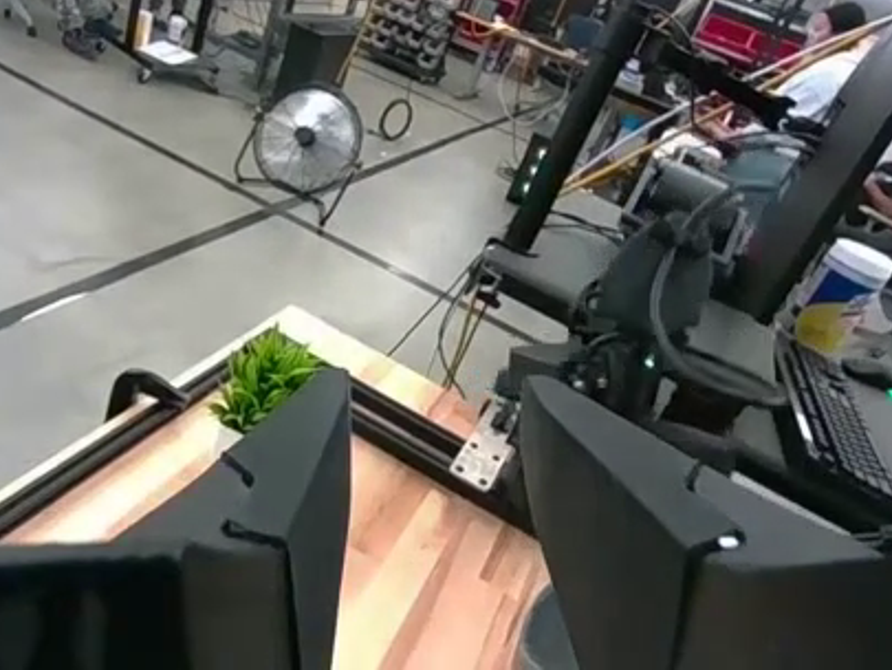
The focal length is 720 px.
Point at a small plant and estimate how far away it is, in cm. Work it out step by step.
Pixel: (274, 364)
Endpoints: (217, 414), (299, 343)
Size in pixels = √((299 - 217)² + (414 - 343)²) = 108 px
True size ≈ 10.3 cm
Distance = focal length × true size / size in pixels = 720 × 10.3 / 108 = 68.7 cm
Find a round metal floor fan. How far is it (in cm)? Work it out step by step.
Pixel: (309, 128)
Endpoints: (256, 117), (354, 171)
Size in pixels = √((354 - 256)² + (171 - 117)²) = 112 px
True size ≈ 53.5 cm
Distance = focal length × true size / size in pixels = 720 × 53.5 / 112 = 343.9 cm
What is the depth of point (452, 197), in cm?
433.4
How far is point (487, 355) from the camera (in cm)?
287.5
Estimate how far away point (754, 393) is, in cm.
95.4
